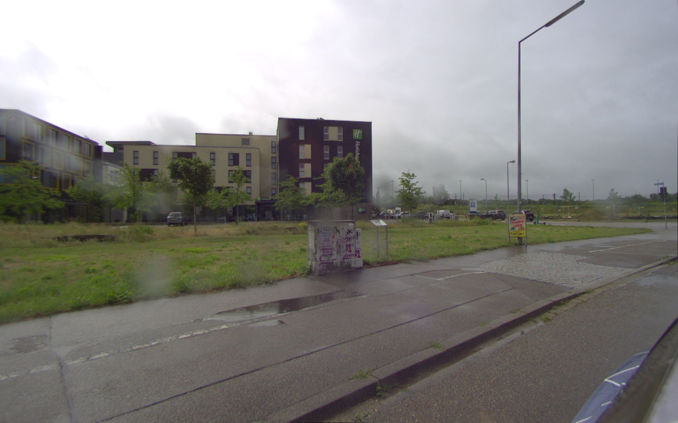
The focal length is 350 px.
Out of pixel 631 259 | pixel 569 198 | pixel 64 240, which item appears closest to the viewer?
pixel 631 259

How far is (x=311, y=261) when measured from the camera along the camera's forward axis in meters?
7.55

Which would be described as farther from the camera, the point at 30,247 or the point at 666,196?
the point at 666,196

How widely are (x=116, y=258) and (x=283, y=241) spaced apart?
6.43m

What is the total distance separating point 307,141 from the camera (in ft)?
187

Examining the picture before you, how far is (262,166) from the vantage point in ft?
224

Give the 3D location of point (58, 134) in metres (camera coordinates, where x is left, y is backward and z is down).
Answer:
(46.46, -58.92, -11.88)

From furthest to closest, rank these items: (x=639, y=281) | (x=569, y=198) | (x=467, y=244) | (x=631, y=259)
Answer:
(x=569, y=198) → (x=467, y=244) → (x=631, y=259) → (x=639, y=281)

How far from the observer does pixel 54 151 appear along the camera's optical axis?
57.9 metres

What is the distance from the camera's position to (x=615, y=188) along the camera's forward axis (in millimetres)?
69446

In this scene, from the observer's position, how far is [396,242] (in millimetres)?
15354

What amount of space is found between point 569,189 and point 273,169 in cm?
6090

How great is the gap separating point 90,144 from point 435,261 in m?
80.0

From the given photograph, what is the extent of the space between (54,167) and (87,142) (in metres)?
12.5

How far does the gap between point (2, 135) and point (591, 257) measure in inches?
2645

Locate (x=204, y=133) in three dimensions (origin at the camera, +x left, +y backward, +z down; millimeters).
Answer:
(24488, -66225, -13504)

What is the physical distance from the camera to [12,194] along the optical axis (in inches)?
1224

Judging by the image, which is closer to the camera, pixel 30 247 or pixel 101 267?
pixel 101 267

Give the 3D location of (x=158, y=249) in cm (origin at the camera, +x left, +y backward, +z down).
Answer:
(669, -1333, 155)

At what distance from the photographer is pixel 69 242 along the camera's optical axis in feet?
52.1

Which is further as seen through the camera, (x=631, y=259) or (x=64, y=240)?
(x=64, y=240)

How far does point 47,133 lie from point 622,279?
72.5 meters

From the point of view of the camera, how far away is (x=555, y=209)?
5129cm
